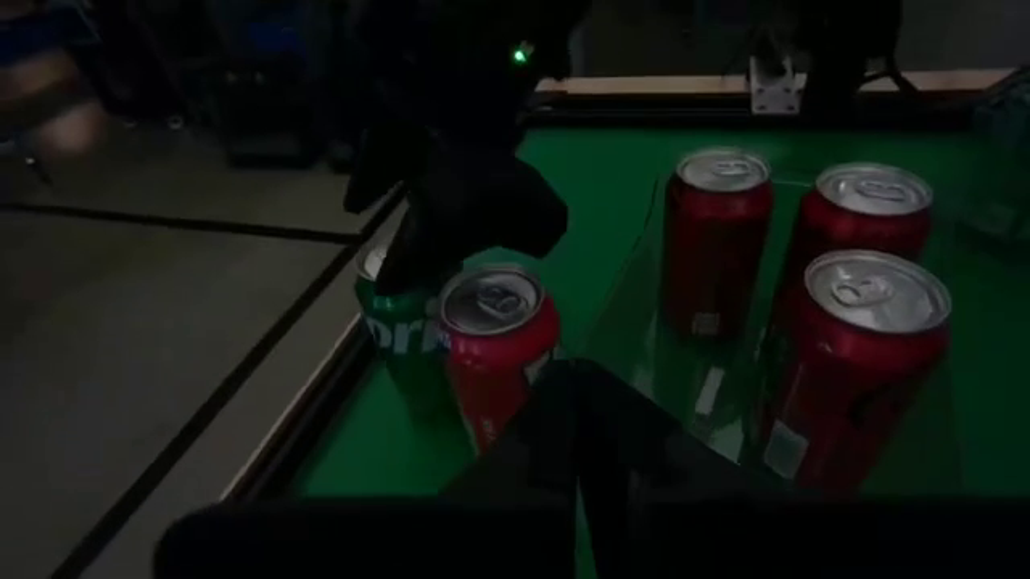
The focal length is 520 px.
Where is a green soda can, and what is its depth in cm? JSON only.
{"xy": [387, 328], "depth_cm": 29.8}
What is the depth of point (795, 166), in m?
0.545
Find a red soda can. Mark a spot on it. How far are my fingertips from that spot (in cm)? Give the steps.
Where the fingertips would meet: pixel (567, 385), depth ~ 11.0 cm
Red soda can: pixel (490, 348), depth ~ 25.2 cm
Ahead = object depth - fingertip depth = 25.2 - 11.0 = 14.2 cm
Right of the fingertips ~ -2.4 cm
Down from the fingertips ~ 0.7 cm
Straight-line distance = sqrt(ahead**2 + right**2 + down**2) = sqrt(14.2**2 + (-2.4)**2 + 0.7**2) = 14.4 cm
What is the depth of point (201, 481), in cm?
139.0
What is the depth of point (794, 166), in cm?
54.5
